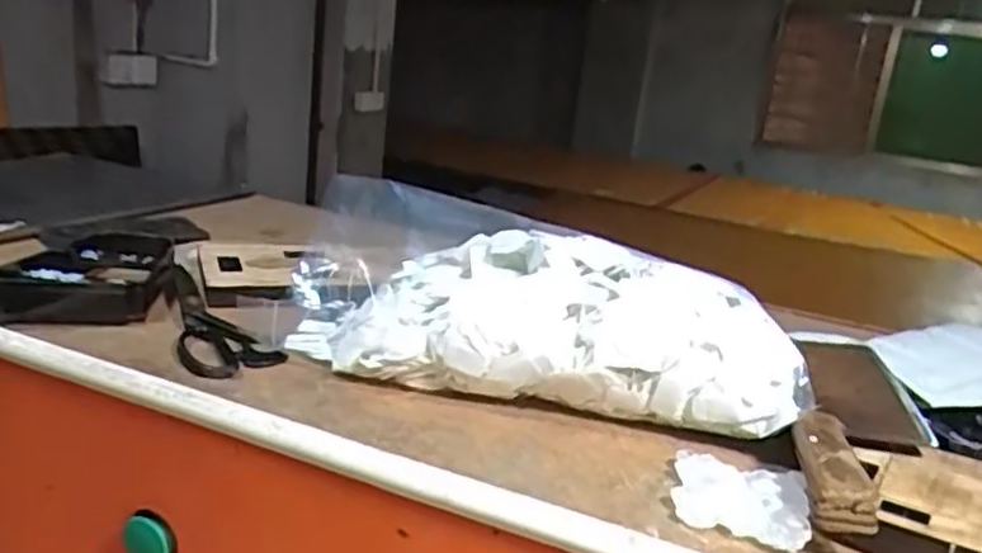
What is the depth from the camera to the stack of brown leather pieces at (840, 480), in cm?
47.9
